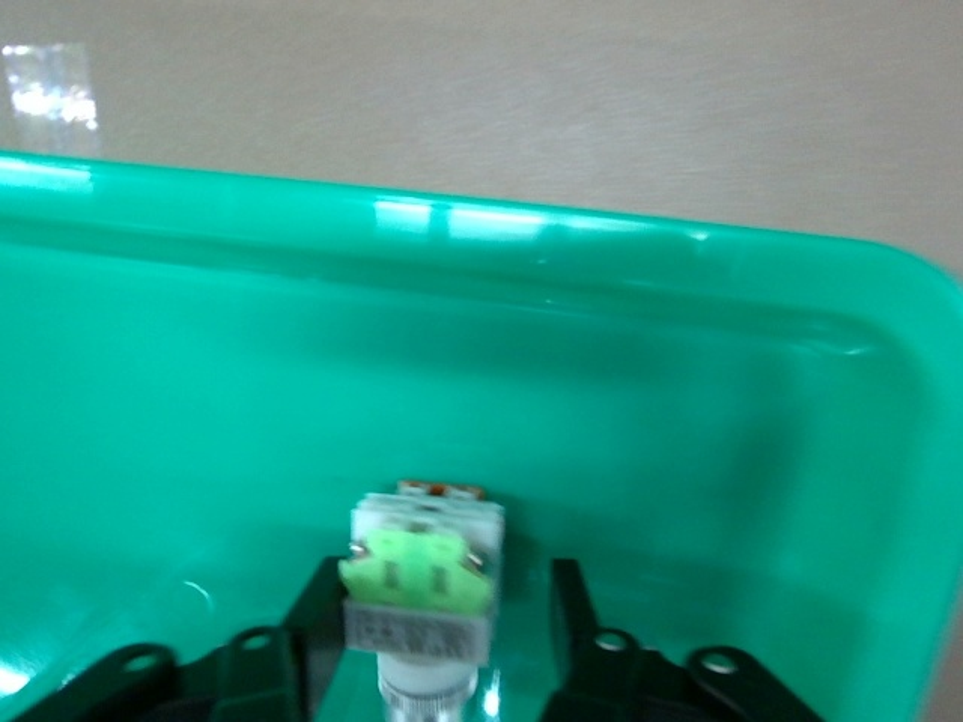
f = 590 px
What's the left-right, up-down, front-back correction to get the jaws on the green-faced button located at (420,579) in centimetres? Format: JSON Count right and up and forward as positive. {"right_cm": -0.5, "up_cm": 1.4, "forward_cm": -2.4}
